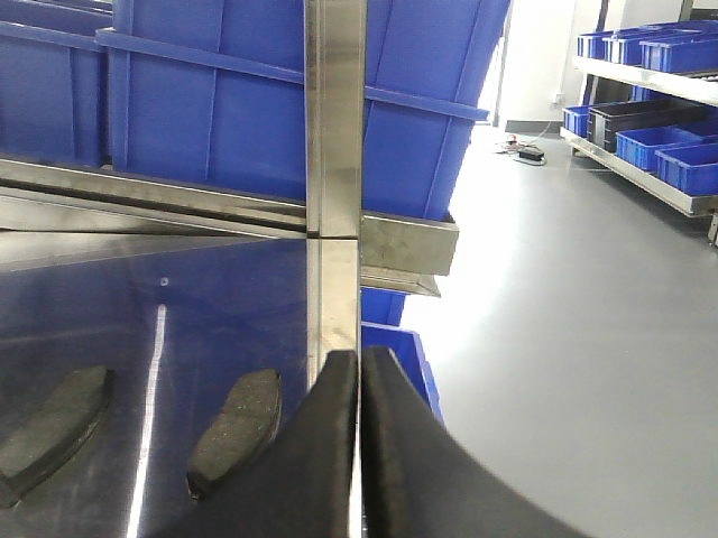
Which of the point at (113, 26) and the point at (404, 418) is at the greater distance from the camera? Reply in plain English.
The point at (113, 26), by depth.
Not the pixel distance, the real one: how far is the point at (276, 222) from the point at (248, 174)? Reply in plain English.
The distance is about 0.080 metres.
Which is closer to where the photo was taken from, the point at (600, 393) or the point at (248, 174)? Reply in plain English.
Going with the point at (248, 174).
